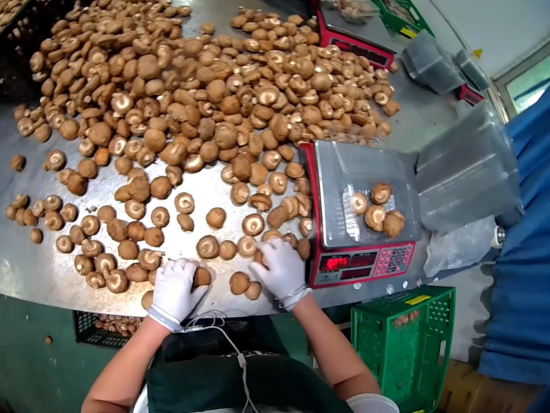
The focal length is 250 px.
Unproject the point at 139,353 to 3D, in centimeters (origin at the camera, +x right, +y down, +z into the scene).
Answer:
(-21.2, 24.3, 31.2)

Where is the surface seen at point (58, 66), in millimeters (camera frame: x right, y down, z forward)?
(-501, -342, 354)

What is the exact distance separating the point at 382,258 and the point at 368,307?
33.7cm

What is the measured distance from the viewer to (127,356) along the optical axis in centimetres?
30.1

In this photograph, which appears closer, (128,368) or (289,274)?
(128,368)

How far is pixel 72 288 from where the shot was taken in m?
0.393

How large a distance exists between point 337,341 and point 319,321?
0.050m

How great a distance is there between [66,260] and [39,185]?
0.679 feet

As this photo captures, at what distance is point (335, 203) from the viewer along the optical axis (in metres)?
0.482

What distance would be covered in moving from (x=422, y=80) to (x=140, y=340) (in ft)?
4.137

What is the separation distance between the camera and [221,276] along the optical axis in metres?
0.496

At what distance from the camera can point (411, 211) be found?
1.580ft

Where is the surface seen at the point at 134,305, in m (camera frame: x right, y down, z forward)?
(-0.288, 0.212, 0.437)

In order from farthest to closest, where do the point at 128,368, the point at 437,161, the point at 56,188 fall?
the point at 437,161 > the point at 56,188 > the point at 128,368

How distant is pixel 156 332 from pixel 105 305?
180 millimetres

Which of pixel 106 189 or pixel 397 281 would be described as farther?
pixel 397 281

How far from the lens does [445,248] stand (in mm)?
566

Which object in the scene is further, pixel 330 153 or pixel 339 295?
pixel 339 295

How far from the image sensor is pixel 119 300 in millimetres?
428

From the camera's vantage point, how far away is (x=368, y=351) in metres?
0.730

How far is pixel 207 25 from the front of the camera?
571mm

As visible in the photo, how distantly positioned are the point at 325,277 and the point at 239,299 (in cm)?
18.6

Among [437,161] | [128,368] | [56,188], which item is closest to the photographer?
[128,368]
